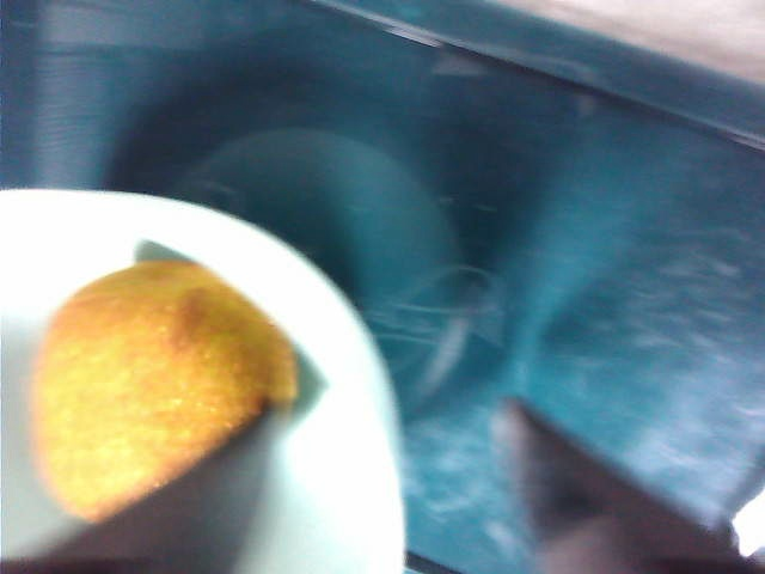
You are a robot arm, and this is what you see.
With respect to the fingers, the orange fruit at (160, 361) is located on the left.
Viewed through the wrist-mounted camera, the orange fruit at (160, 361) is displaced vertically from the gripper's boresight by 2 cm up.
